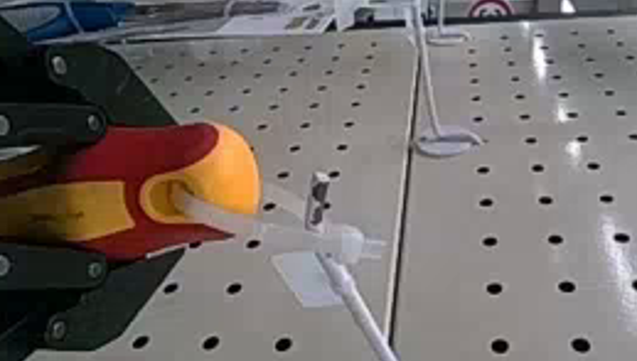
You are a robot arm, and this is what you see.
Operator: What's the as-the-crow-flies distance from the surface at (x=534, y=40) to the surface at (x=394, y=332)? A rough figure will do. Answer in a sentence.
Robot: The segment joining the surface at (x=534, y=40) and the surface at (x=394, y=332) has a length of 319 mm.
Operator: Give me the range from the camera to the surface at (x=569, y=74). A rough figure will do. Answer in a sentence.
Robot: The range from the camera to the surface at (x=569, y=74) is 362 mm.
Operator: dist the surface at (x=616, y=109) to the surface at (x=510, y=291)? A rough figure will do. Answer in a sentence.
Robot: The distance of the surface at (x=616, y=109) from the surface at (x=510, y=291) is about 176 mm.
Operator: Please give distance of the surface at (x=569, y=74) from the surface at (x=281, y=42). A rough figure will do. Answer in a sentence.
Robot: From the surface at (x=569, y=74) to the surface at (x=281, y=42) it is 257 mm.
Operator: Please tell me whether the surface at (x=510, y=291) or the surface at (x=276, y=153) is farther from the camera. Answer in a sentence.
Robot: Between the surface at (x=510, y=291) and the surface at (x=276, y=153), the one lying at greater depth is the surface at (x=276, y=153).
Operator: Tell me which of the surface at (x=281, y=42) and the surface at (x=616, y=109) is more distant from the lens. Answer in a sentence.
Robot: Looking at the surface at (x=281, y=42) and the surface at (x=616, y=109), the one further back is the surface at (x=281, y=42).
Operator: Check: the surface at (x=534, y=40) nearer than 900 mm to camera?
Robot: Yes.
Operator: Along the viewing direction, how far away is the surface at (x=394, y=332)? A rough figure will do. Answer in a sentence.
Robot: The range from the camera to the surface at (x=394, y=332) is 203 mm.
